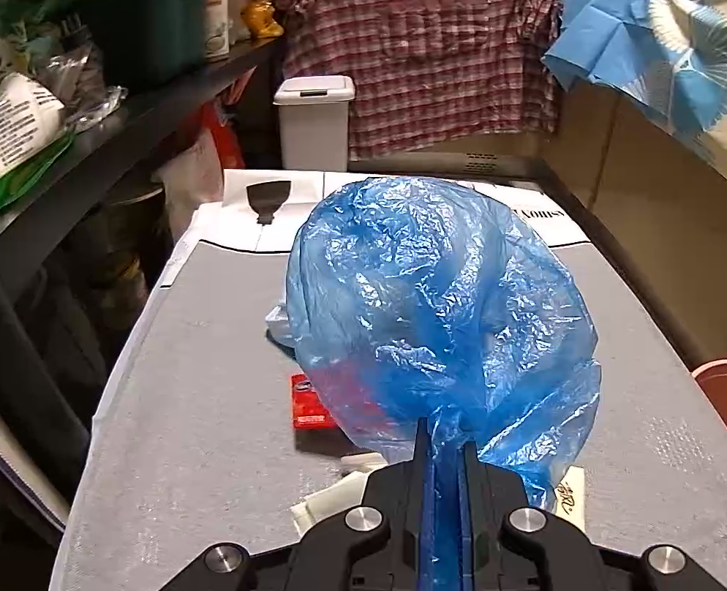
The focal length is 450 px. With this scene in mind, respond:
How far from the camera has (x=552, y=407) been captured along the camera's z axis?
0.122 meters

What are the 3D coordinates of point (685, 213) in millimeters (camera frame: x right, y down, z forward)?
(581, -162, 662)

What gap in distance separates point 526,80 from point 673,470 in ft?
3.990

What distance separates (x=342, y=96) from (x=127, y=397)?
0.896 metres

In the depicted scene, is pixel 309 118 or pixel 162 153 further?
pixel 309 118

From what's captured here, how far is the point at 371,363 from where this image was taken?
115 millimetres

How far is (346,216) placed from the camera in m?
0.132

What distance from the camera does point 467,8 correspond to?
1046mm

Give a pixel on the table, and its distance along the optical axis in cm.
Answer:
(190,427), 28.1 cm

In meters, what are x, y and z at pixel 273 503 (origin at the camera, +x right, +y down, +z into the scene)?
(-0.057, 0.119, 0.241)

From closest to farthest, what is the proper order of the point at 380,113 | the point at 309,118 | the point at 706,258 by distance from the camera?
the point at 706,258
the point at 309,118
the point at 380,113

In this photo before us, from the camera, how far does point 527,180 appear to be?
1.408 m

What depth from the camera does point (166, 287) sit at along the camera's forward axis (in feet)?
1.279

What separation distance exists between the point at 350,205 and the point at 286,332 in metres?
0.226

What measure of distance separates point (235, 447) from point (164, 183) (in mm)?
466

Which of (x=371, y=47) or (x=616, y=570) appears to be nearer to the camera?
(x=616, y=570)

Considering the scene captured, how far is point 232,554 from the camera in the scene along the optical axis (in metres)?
0.067

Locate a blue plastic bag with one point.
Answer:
(438,310)

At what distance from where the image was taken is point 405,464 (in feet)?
0.316
